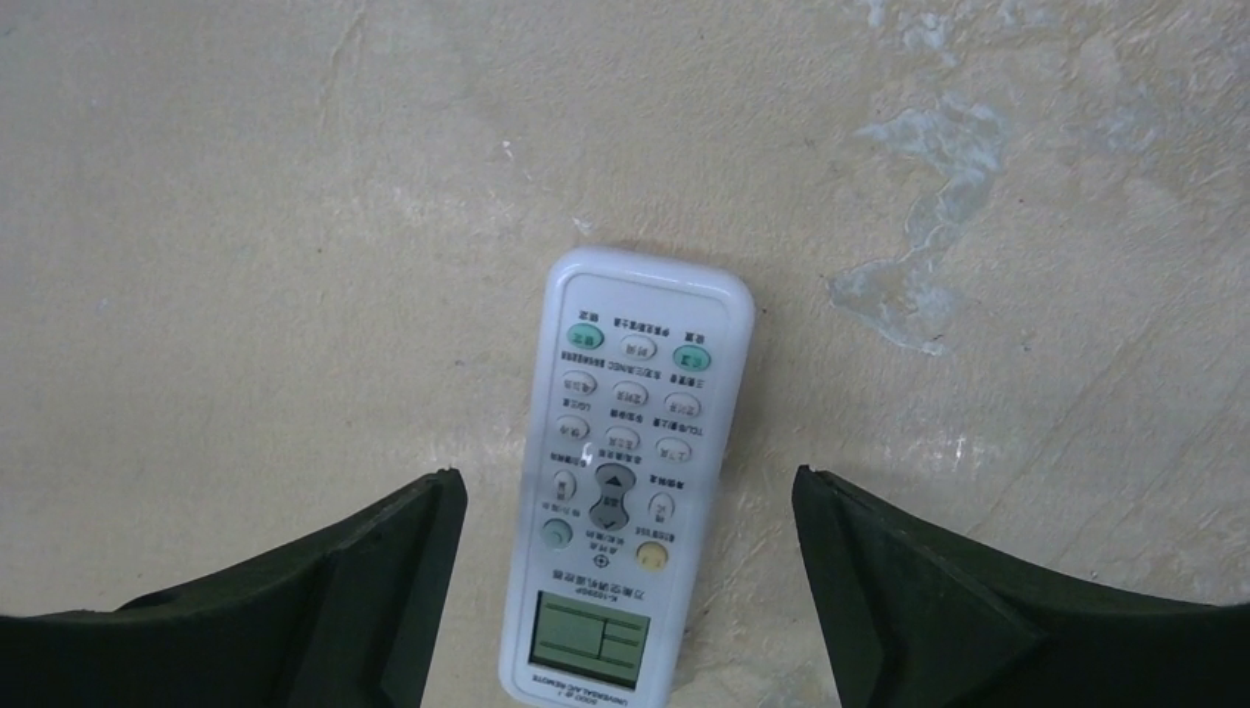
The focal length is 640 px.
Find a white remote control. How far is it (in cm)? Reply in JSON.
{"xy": [649, 317], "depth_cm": 14.6}
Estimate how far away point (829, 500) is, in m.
0.12
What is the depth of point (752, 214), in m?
0.16
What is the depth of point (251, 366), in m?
0.19
